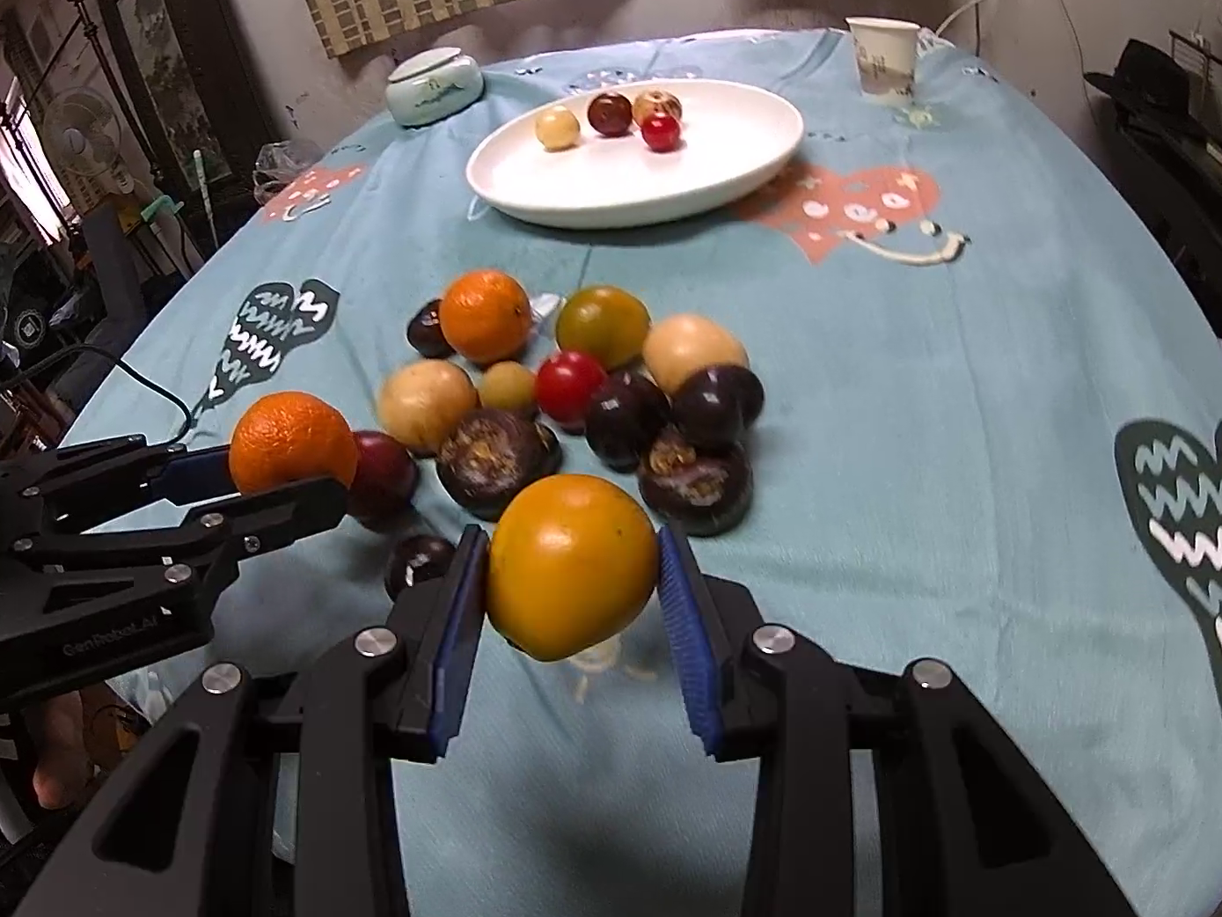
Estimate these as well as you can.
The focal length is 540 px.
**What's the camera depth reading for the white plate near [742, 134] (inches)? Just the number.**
14.8

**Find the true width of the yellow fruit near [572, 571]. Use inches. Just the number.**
1.4

